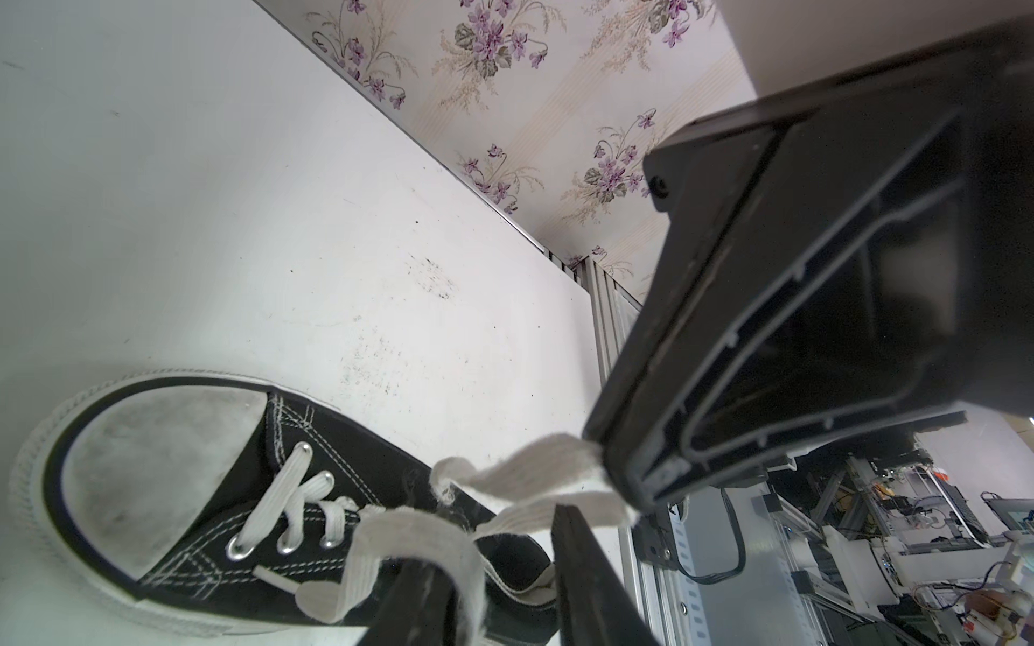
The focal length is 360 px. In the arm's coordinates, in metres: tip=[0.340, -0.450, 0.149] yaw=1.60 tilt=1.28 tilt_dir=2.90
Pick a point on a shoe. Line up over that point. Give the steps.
Shoe: at (184, 478)
Spot straight below the gripper: (347, 571)
Offset right in the picture ≈ -0.068 m
Offset up in the picture ≈ 0.019 m
Picture right, in the arm's axes = (cos(yaw), sin(yaw)) = (cos(1.60), sin(1.60)) = (-0.029, 1.000)
Picture up, in the arm's axes = (-sin(yaw), cos(yaw)) = (-1.000, -0.029)
Move = offset right × picture right + offset up × picture up = -0.068 × (-0.029, 1.000) + 0.019 × (-1.000, -0.029) = (-0.017, -0.069) m
Goal = tip + move = (0.340, -0.450) + (-0.017, -0.069) = (0.323, -0.519) m
Length of the move = √((-0.017)² + (-0.069)²) = 0.071 m
Lined up to begin with (within 0.02 m)? 0.071 ≥ 0.02, so no
